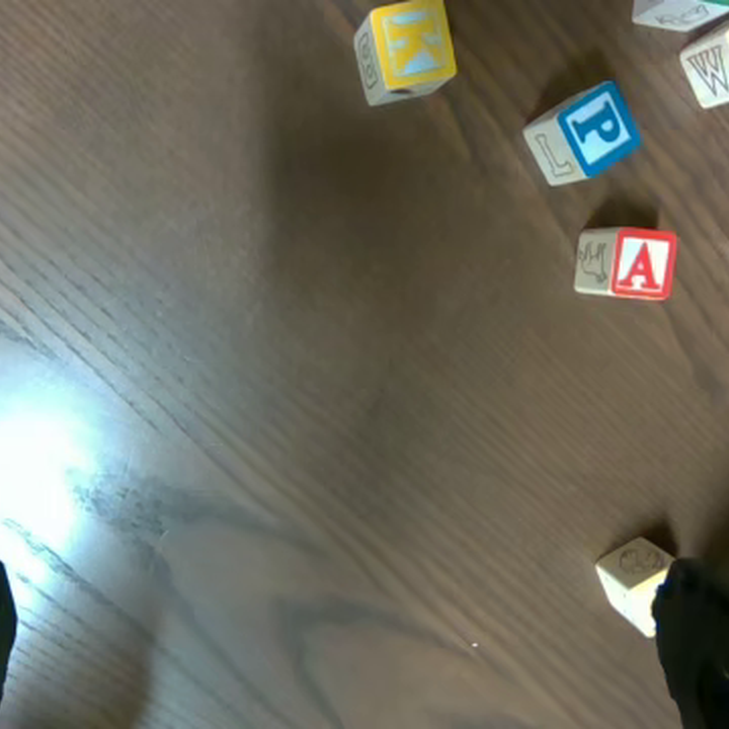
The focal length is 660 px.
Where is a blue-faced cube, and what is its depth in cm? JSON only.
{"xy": [582, 138], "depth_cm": 27.1}
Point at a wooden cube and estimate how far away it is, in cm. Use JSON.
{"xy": [401, 37], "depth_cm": 25.1}
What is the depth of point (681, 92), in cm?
30.8
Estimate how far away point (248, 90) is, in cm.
27.3
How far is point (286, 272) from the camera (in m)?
0.288
